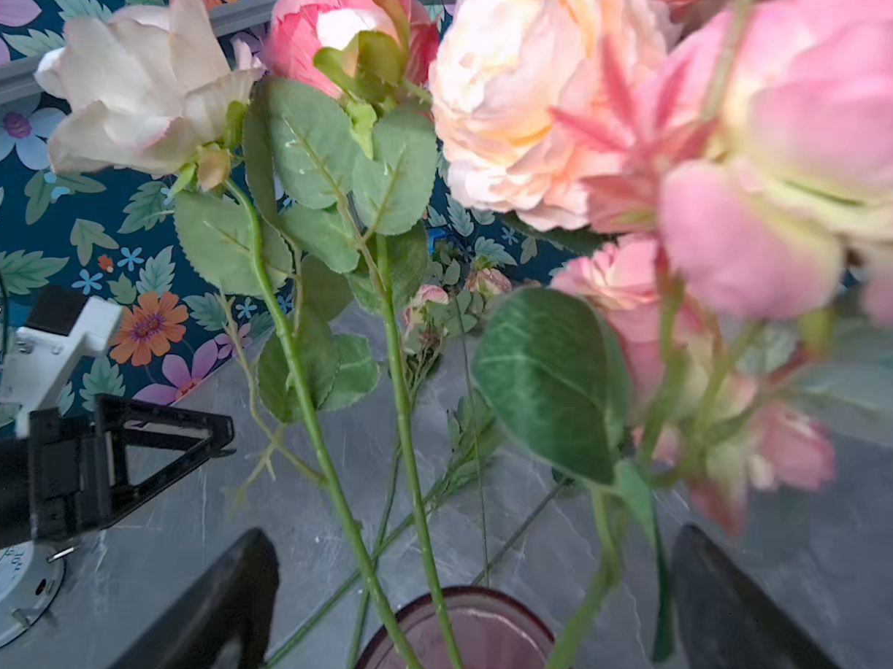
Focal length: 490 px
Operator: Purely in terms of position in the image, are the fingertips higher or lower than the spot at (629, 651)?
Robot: higher
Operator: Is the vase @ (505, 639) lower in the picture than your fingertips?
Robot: yes
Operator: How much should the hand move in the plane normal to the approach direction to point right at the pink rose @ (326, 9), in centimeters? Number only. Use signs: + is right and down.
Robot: [-5.3, -8.9]
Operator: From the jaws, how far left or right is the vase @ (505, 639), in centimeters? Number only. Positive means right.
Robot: +2.0
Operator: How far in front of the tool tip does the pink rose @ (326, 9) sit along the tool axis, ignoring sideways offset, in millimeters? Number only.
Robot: 150
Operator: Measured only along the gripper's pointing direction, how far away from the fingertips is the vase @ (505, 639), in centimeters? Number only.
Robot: 6.3
